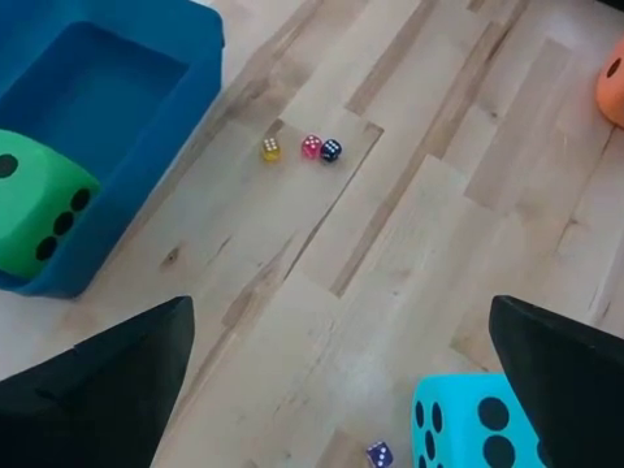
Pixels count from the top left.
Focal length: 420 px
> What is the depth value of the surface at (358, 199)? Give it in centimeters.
About 35.7 cm
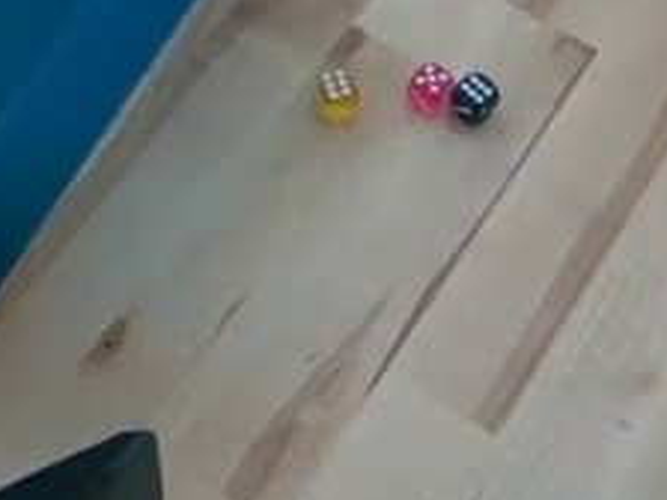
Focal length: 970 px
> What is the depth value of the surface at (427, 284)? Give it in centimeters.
About 34.2 cm
